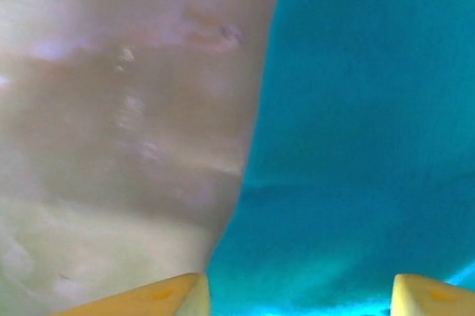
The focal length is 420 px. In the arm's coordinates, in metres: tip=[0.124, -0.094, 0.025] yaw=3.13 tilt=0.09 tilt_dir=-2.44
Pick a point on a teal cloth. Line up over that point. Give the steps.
Teal cloth: pixel (444, 133)
Spot straight below the gripper: (296, 225)
Gap right in the picture ≈ 0.037 m
Gap up in the picture ≈ 0.024 m
Picture right, in the arm's axes = (cos(yaw), sin(yaw)) = (cos(3.13), sin(3.13)) = (-1.000, 0.012)
Picture up, in the arm's axes = (-sin(yaw), cos(yaw)) = (-0.012, -1.000)
Move = gap right × picture right + gap up × picture up = 0.037 × (-1.000, 0.012) + 0.024 × (-0.012, -1.000) = (-0.037, -0.024) m
New position = tip + move = (0.124, -0.094) + (-0.037, -0.024) = (0.087, -0.118) m
Length of the move = √((-0.037)² + (-0.024)²) = 0.044 m
Lined up already (within 0.02 m)? 0.044 ≥ 0.02, so no
